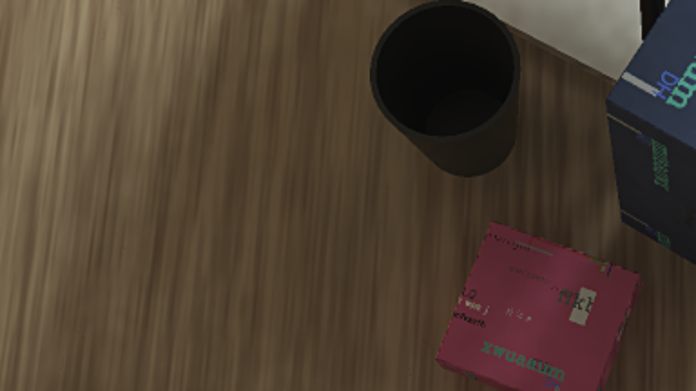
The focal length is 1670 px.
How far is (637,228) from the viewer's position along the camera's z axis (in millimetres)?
846

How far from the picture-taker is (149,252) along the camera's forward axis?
898 millimetres

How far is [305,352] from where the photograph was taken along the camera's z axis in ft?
2.844

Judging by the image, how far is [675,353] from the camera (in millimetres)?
830

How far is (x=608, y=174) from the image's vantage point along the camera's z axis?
861mm

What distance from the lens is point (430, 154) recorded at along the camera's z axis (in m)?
0.829

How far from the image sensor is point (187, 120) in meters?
0.915
